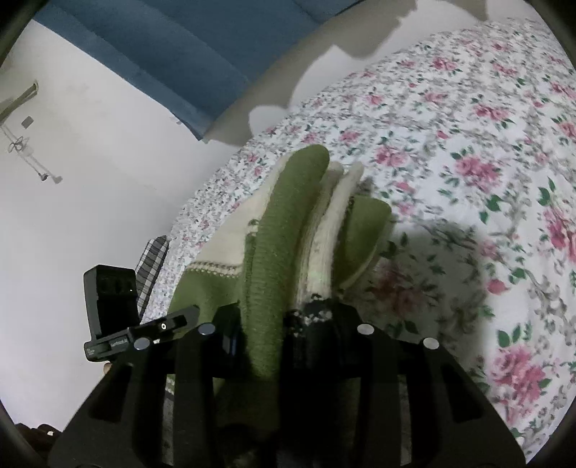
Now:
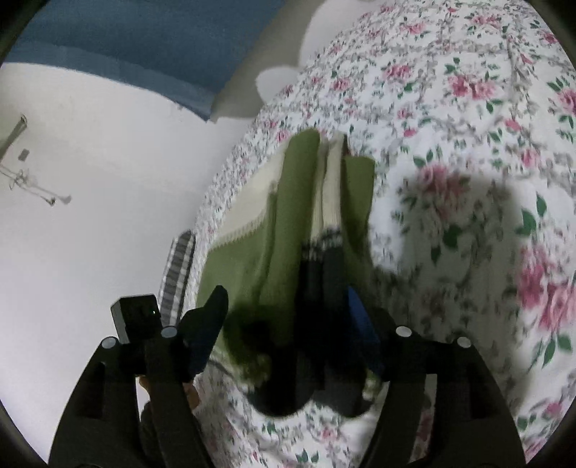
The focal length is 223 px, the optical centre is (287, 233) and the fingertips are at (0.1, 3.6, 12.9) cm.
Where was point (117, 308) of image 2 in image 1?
[91, 276]
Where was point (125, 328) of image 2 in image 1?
[97, 301]
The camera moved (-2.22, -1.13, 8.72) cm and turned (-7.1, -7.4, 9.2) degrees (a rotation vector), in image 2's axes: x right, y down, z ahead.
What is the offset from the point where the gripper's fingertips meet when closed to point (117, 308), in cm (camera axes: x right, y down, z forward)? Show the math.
Match in image 1: (91, 276)
Lens distortion: too large to triangulate
Depth ≈ 22.5 cm
Right of the camera ≈ -23.3 cm
Down from the camera ≈ 10.3 cm
Offset = (right, down, depth) - fingertips = (-23.3, 10.3, 22.5) - (0.1, 3.6, 12.9) = (-23.4, 6.7, 9.6) cm
Would closing now pinch that exact spot? no
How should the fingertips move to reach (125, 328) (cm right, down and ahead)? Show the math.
Match in image 1: (97, 301)
Lens distortion: too large to triangulate
Depth ≈ 21.1 cm
Right of the camera ≈ -20.9 cm
Down from the camera ≈ 12.3 cm
Offset = (right, down, depth) - fingertips = (-20.9, 12.3, 21.1) - (0.1, 3.6, 12.9) = (-21.0, 8.7, 8.2) cm
Would closing now pinch that exact spot? no
